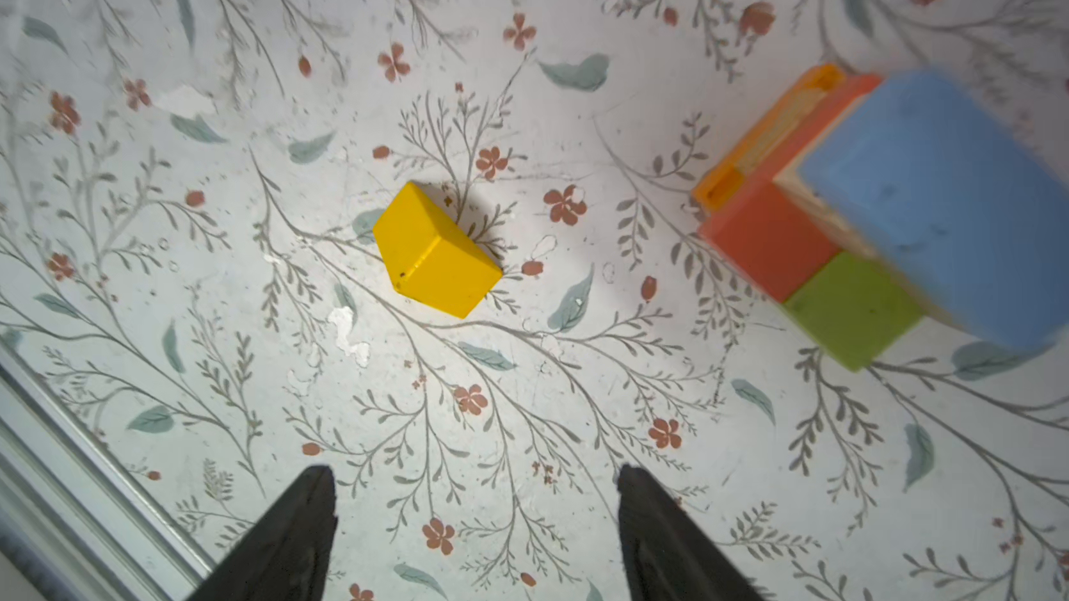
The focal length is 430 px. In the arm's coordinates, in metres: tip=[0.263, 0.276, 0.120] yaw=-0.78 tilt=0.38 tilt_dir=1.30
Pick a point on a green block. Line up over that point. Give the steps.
Green block: at (849, 307)
Spot straight below the gripper: (515, 335)
Offset right in the picture: about 0.104 m
Offset up in the picture: about 0.030 m
Picture right, in the arm's axes = (cos(yaw), sin(yaw)) = (cos(-0.78), sin(-0.78)) = (0.711, -0.703)
Picture up, in the arm's axes = (-sin(yaw), cos(yaw)) = (0.703, 0.711)
Move = offset right * picture right + offset up * picture up = 0.104 * (0.711, -0.703) + 0.030 * (0.703, 0.711) = (0.095, -0.052) m
Goal = tip + move = (0.263, 0.276) + (0.095, -0.052) = (0.358, 0.224) m
Distance to move = sqrt(0.095^2 + (-0.052)^2) = 0.108 m
Lined up to begin with (within 0.02 m)? 0.108 >= 0.02, so no
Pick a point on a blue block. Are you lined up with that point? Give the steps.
Blue block: at (922, 168)
Spot straight below the gripper: (515, 335)
Offset right in the picture: about 0.097 m
Offset up in the picture: about 0.067 m
Picture right, in the arm's axes = (cos(yaw), sin(yaw)) = (cos(-0.78), sin(-0.78)) = (0.711, -0.703)
Picture up, in the arm's axes = (-sin(yaw), cos(yaw)) = (0.703, 0.711)
Move = offset right * picture right + offset up * picture up = 0.097 * (0.711, -0.703) + 0.067 * (0.703, 0.711) = (0.116, -0.021) m
Goal = tip + move = (0.263, 0.276) + (0.116, -0.021) = (0.379, 0.255) m
Distance to move = sqrt(0.116^2 + (-0.021)^2) = 0.118 m
Lined up (within 0.02 m)? 0.118 >= 0.02, so no
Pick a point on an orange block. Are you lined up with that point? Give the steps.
Orange block: at (721, 179)
Spot straight below the gripper: (515, 335)
Offset right in the picture: about 0.077 m
Offset up in the picture: about 0.066 m
Picture right, in the arm's axes = (cos(yaw), sin(yaw)) = (cos(-0.78), sin(-0.78)) = (0.711, -0.703)
Picture up, in the arm's axes = (-sin(yaw), cos(yaw)) = (0.703, 0.711)
Move = offset right * picture right + offset up * picture up = 0.077 * (0.711, -0.703) + 0.066 * (0.703, 0.711) = (0.101, -0.007) m
Goal = tip + move = (0.263, 0.276) + (0.101, -0.007) = (0.364, 0.269) m
Distance to move = sqrt(0.101^2 + (-0.007)^2) = 0.101 m
Lined up (within 0.02 m)? 0.101 >= 0.02, so no
